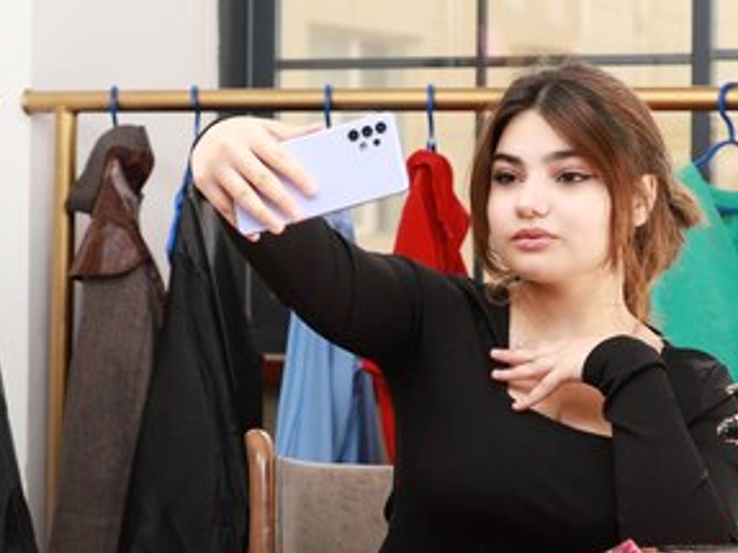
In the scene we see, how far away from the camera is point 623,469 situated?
8.73ft

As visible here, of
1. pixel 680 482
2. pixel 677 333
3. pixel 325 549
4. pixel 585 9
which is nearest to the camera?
pixel 680 482

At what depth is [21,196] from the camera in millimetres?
4277

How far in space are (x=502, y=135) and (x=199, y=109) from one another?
132cm

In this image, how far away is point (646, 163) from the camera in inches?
113

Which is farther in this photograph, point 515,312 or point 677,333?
point 677,333

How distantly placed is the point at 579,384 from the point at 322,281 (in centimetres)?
31

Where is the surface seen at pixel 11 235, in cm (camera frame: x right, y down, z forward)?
(-60, -7, 426)

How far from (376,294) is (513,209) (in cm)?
19

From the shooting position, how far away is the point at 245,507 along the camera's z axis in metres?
4.04

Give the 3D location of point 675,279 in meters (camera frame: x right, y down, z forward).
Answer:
(0.48, 0.00, 3.93)

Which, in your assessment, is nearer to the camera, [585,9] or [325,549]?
[325,549]

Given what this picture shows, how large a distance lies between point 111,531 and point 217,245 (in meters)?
0.49

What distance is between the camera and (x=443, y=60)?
470 cm

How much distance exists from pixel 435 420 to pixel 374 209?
1.88 meters

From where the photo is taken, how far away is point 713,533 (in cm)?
269

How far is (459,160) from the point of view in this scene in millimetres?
4610

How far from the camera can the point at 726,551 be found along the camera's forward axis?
7.56 ft

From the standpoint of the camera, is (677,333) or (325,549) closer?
(325,549)

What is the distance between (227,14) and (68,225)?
76cm

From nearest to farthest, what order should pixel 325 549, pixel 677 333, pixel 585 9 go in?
pixel 325 549 < pixel 677 333 < pixel 585 9

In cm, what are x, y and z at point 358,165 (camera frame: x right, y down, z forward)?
(-1, -10, 228)

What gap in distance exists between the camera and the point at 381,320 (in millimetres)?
2843
